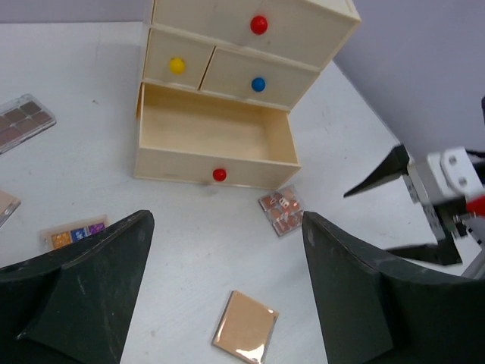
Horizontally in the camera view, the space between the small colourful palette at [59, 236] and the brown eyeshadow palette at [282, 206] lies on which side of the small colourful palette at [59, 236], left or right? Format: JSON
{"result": "right"}

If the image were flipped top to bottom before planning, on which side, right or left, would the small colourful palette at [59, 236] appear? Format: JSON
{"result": "left"}

